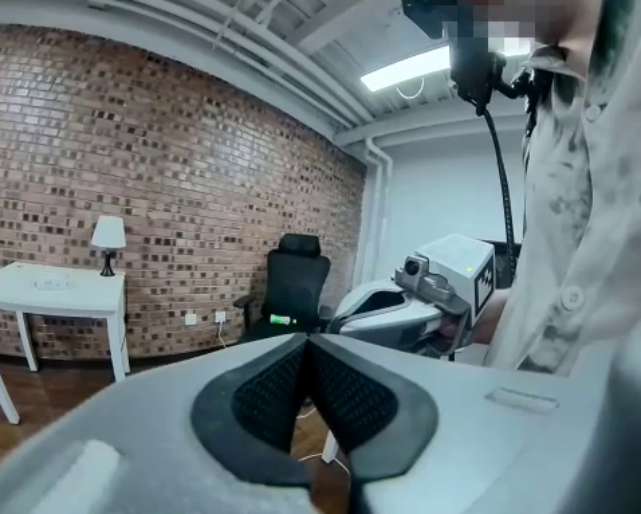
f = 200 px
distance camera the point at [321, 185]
7.2ft

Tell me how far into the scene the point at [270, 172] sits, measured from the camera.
5.6ft

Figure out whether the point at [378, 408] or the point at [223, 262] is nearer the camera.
the point at [378, 408]

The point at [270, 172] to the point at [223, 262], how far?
3.0ft

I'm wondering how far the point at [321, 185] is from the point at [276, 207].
2.2ft

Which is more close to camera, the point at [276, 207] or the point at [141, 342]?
the point at [141, 342]

